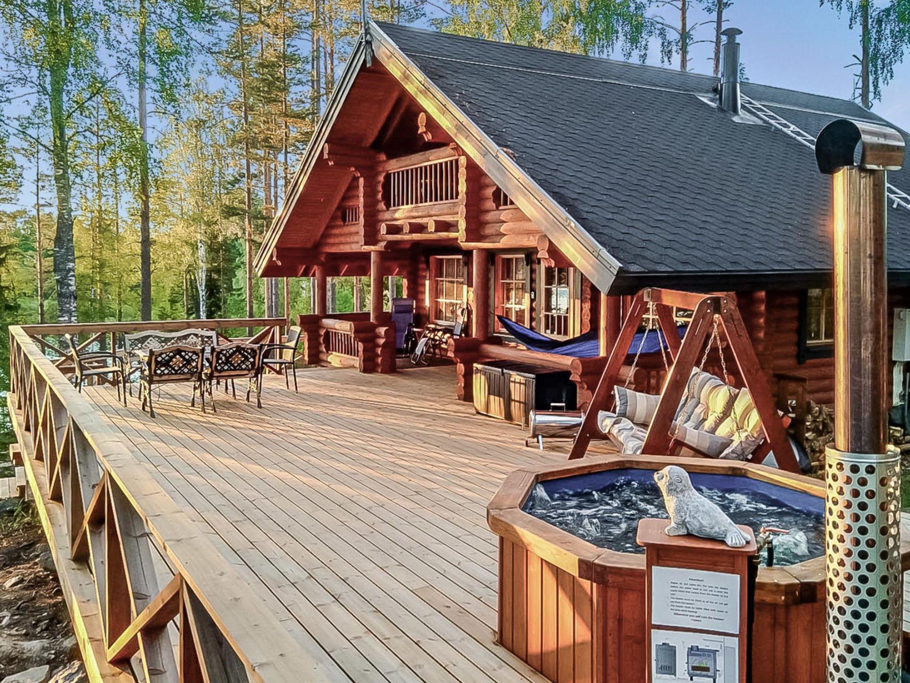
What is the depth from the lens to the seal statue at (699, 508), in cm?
230.1
